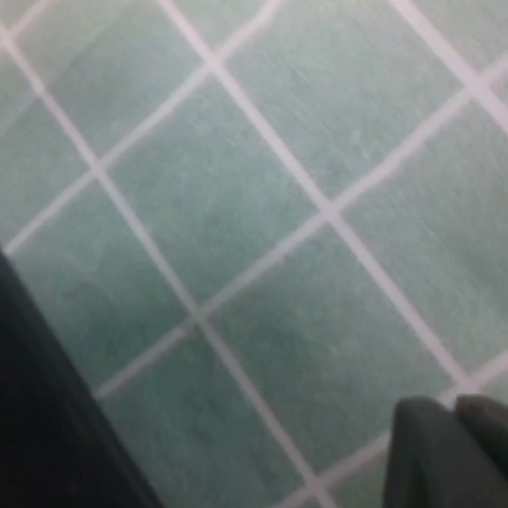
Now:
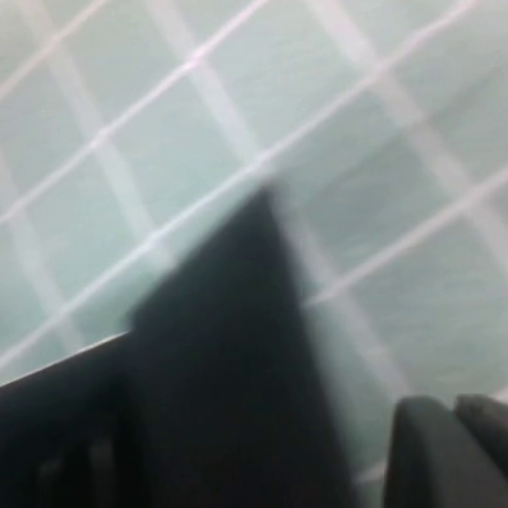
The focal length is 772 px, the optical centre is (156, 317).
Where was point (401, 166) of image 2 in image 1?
[162, 31]
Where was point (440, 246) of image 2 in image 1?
[202, 115]
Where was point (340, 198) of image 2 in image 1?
[104, 70]
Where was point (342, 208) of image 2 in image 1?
[107, 81]
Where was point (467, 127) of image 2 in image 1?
out of view
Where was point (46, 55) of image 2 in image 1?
out of view
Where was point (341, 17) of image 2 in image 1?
out of view
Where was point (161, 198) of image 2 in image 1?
out of view
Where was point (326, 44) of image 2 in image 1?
out of view
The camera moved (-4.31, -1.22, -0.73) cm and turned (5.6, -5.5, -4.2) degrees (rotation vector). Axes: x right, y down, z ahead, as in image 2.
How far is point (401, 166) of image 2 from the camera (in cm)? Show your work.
Match in image 1: (162, 31)
Lens distortion: small
With the camera's turn undone = (162, 31) rotated by (-5.6, 5.5, 4.2) degrees = (253, 116)
Disparity in x = 253 - 401 = -148 px
Pixels from centre = 253 - 156 = 97 px
Depth = (focal length * move right - pixels from centre * move ahead) / disparity = (772 * (-4.31) - 97 * (-0.73)) / (-148) = (-3327.32 - (-70.81)) / (-148) = -3256.51 / (-148) = 22.0 cm
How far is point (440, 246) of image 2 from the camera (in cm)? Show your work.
Match in image 1: (202, 115)
Lens distortion: small
With the camera's turn undone = (202, 115) rotated by (-5.6, 5.5, 4.2) degrees = (287, 199)
Disparity in x = 287 - 440 = -153 px
Pixels from centre = 287 - 156 = 131 px
Depth = (focal length * move right - pixels from centre * move ahead) / disparity = (772 * (-4.31) - 131 * (-0.73)) / (-153) = (-3327.32 - (-95.63)) / (-153) = -3231.69 / (-153) = 21.1 cm
